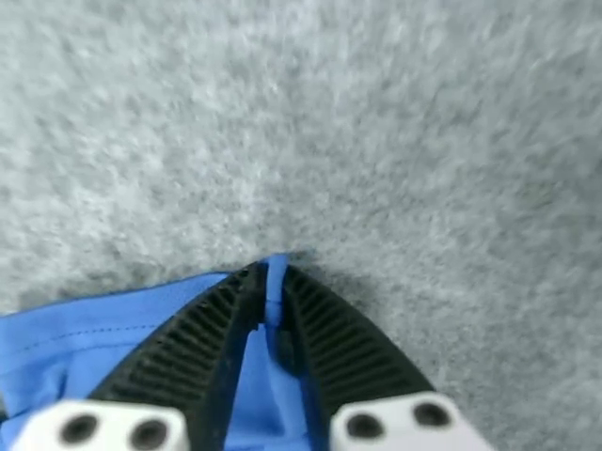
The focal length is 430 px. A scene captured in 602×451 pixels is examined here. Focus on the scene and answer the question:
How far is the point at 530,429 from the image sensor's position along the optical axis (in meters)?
0.15

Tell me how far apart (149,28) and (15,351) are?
0.11 m

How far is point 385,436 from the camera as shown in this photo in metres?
0.07

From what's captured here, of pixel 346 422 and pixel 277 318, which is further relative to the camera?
pixel 277 318

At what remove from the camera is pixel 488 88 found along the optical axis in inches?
3.92

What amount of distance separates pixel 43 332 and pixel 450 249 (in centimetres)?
12.2

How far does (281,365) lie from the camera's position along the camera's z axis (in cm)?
13.0

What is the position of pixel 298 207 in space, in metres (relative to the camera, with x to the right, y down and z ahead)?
(0.001, -0.003, 0.116)

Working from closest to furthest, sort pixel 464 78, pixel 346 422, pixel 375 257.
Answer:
pixel 346 422, pixel 464 78, pixel 375 257

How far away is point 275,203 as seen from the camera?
116 mm

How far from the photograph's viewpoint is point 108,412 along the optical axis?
7.6 centimetres

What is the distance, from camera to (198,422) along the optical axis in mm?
80

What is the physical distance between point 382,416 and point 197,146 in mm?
75

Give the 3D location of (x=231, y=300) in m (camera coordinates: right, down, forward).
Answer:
(-0.017, 0.021, 0.112)

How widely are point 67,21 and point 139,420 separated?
8.7 centimetres

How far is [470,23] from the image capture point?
9.4 cm

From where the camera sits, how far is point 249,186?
114mm

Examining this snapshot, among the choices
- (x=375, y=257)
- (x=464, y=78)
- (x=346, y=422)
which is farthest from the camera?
(x=375, y=257)

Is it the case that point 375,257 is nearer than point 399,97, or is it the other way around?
point 399,97

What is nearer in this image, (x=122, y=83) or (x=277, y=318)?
(x=122, y=83)

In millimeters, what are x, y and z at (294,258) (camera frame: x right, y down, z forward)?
(0, 11, 123)

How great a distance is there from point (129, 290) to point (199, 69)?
6.8 centimetres

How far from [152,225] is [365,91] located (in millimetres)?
68
